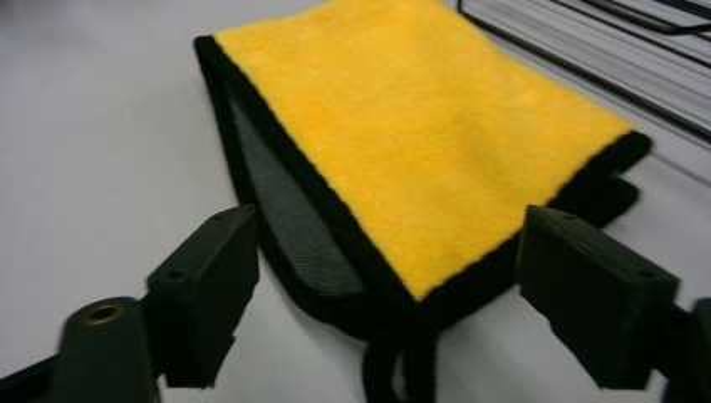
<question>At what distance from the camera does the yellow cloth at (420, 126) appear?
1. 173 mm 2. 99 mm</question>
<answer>1. 173 mm</answer>
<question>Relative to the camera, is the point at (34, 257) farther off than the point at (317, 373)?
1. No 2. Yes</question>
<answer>2. Yes</answer>
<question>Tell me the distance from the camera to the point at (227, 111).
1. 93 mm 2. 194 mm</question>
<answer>2. 194 mm</answer>
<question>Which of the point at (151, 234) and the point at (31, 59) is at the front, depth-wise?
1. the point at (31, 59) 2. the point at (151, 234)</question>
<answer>2. the point at (151, 234)</answer>
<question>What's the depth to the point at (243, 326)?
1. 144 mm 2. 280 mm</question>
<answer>1. 144 mm</answer>
